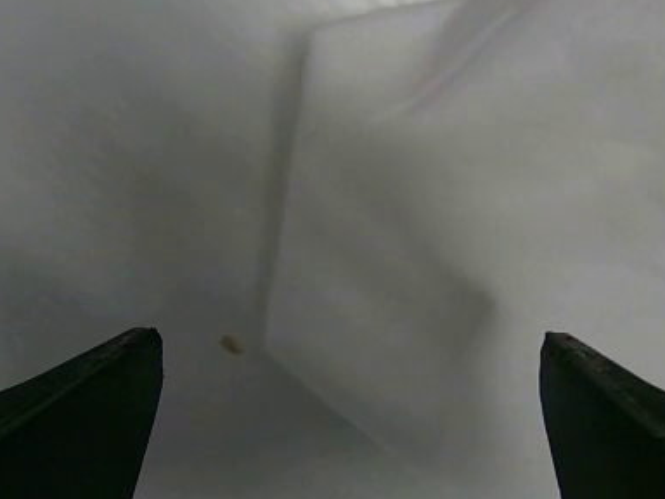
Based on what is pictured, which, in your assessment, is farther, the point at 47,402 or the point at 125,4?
the point at 125,4

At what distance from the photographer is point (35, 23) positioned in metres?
0.163

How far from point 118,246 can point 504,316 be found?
0.341ft

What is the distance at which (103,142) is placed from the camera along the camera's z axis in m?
0.170

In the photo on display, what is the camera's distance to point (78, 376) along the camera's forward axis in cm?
11.4

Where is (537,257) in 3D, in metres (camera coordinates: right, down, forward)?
(0.055, 0.002, 0.180)

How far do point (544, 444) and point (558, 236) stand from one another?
0.208 feet

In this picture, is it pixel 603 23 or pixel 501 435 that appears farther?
pixel 501 435

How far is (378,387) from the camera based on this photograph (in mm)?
189

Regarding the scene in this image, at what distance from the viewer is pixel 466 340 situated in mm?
186

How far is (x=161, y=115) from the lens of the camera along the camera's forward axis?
16.9 centimetres

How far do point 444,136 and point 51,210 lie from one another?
100 millimetres

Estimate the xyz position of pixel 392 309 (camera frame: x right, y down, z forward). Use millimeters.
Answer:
(16, 16, 183)

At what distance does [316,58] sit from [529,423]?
118mm

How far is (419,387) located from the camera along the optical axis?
189mm

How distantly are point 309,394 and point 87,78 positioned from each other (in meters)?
0.099

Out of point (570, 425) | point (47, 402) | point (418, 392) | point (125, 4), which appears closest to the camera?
point (47, 402)

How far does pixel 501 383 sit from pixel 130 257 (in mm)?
107

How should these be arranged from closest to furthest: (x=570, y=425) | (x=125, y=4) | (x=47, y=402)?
(x=47, y=402) < (x=570, y=425) < (x=125, y=4)

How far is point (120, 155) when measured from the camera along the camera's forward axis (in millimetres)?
171

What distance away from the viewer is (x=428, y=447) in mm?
195

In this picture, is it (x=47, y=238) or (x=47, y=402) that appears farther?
(x=47, y=238)

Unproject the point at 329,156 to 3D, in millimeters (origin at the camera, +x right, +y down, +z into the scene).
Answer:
(0, -23, 172)
